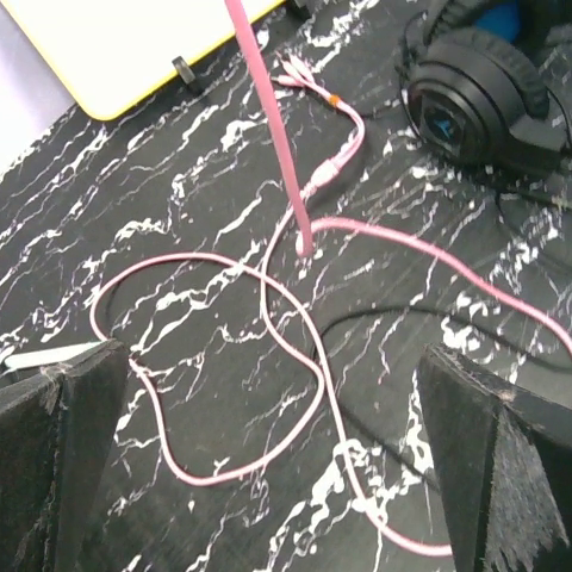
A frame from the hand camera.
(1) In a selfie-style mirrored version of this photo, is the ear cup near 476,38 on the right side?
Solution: no
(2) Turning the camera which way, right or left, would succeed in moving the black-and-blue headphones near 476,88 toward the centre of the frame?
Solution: right
